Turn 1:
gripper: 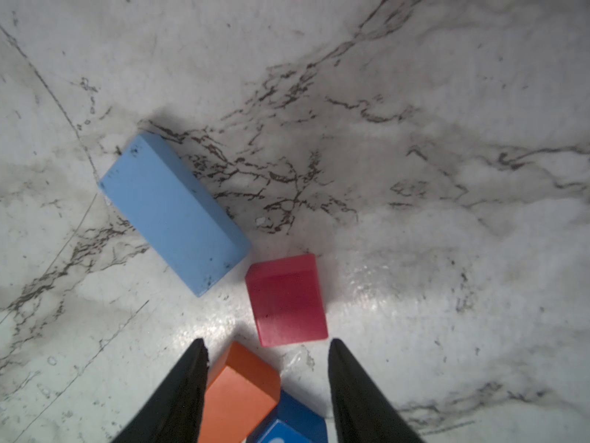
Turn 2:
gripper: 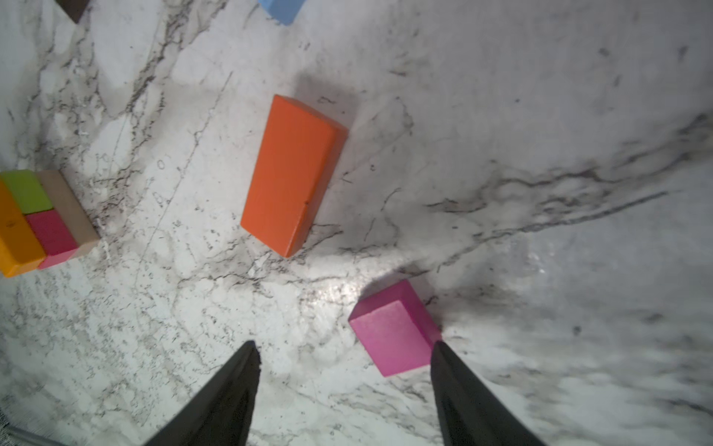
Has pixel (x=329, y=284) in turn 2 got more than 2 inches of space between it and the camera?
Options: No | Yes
Yes
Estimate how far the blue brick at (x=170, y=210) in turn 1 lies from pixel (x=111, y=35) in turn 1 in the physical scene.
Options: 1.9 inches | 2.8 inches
2.8 inches
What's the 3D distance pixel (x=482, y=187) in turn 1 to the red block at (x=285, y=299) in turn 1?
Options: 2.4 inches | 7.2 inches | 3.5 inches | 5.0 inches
3.5 inches
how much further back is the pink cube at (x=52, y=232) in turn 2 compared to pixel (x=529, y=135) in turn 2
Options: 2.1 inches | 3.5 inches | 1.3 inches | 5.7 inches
3.5 inches
